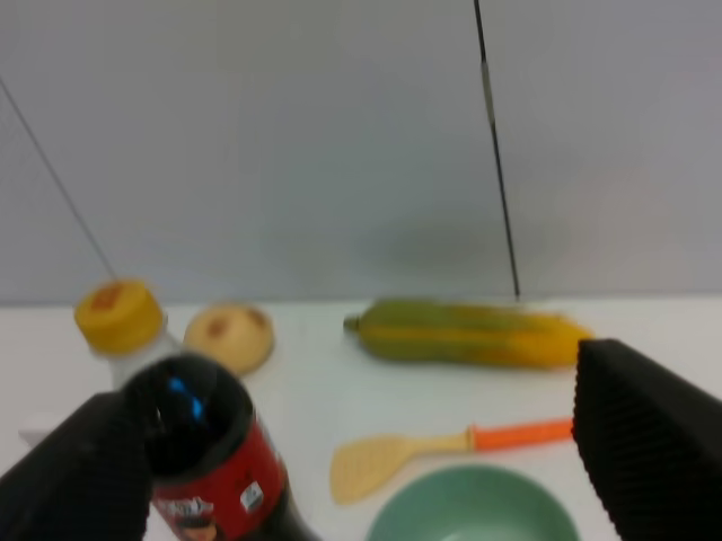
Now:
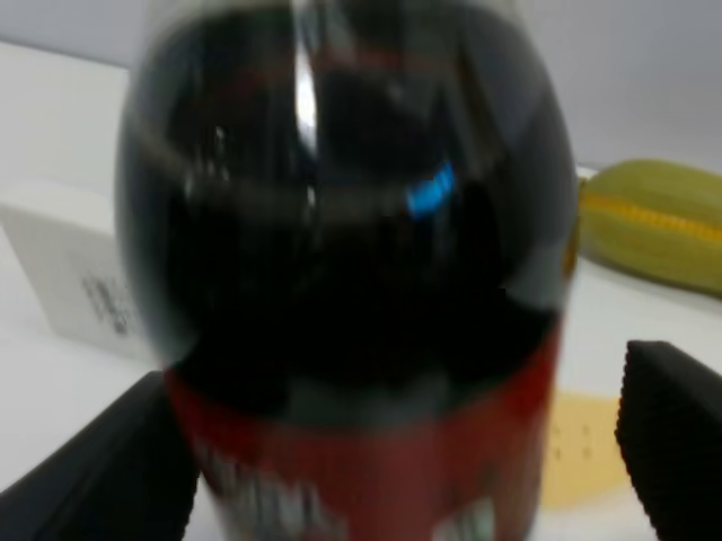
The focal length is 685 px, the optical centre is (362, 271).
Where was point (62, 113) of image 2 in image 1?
[35, 334]
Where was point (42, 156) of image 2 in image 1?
[29, 370]
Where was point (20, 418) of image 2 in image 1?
out of view
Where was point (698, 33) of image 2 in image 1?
[408, 219]
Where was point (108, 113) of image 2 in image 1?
[68, 326]
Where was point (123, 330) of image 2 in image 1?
hidden
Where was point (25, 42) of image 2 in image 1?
out of view
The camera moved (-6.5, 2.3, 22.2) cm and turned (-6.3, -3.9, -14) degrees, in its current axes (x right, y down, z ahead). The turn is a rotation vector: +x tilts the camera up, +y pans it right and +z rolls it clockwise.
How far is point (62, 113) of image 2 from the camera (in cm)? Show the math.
In image 1: (35, 334)
Lens distortion: small
Corrected for the turn = (35, 334) rotated by (6.3, 3.9, 14) degrees = (93, 185)
Disparity in y = 185 - 113 = 72 px
Pixels from centre = 185 - 271 = -86 px
Depth = (focal length * move down - pixels from centre * move ahead) / disparity = (685 * 2.3 - (-86) * 22.2) / 72 = (1575.5 - (-1909.2)) / 72 = 3484.7 / 72 = 48.4 cm
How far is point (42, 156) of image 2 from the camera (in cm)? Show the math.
In image 1: (29, 370)
Lens distortion: small
Corrected for the turn = (29, 370) rotated by (6.3, 3.9, 14) degrees = (81, 218)
Disparity in y = 218 - 156 = 62 px
Pixels from centre = 218 - 271 = -53 px
Depth = (focal length * move down - pixels from centre * move ahead) / disparity = (685 * 2.3 - (-53) * 22.2) / 62 = (1575.5 - (-1176.6)) / 62 = 2752.1 / 62 = 44.4 cm
